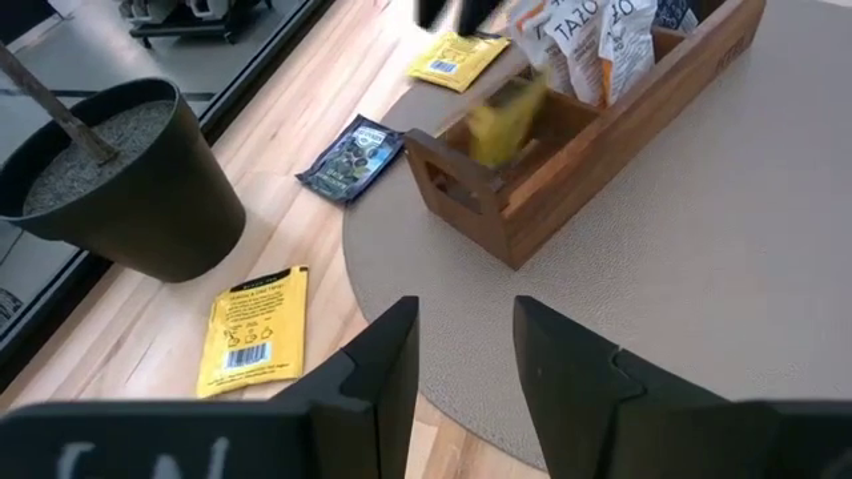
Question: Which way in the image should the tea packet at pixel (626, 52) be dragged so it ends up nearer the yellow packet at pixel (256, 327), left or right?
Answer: left

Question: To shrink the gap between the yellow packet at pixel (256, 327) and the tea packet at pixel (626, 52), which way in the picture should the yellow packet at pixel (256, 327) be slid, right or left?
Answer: right

